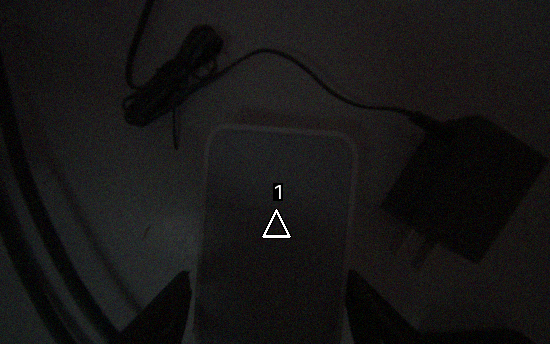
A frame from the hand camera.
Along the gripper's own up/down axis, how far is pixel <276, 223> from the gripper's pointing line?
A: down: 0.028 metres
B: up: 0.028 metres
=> B
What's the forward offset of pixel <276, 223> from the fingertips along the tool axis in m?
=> 0.007 metres
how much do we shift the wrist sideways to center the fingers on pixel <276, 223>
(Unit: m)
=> Right: 0.007 metres
